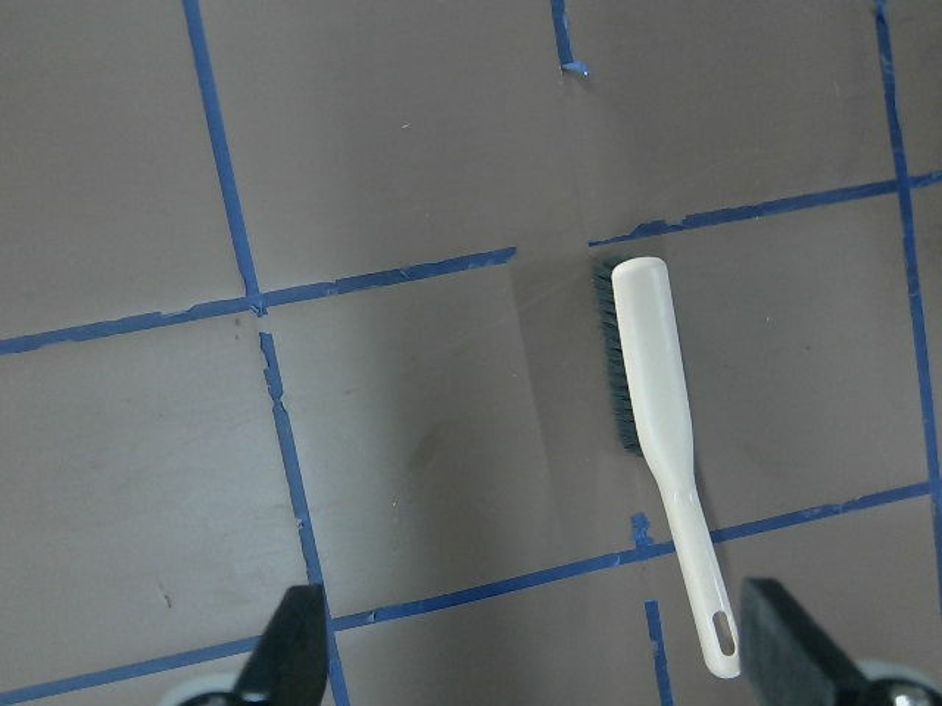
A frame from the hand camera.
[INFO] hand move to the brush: 9 centimeters right, 6 centimeters up, 29 centimeters forward
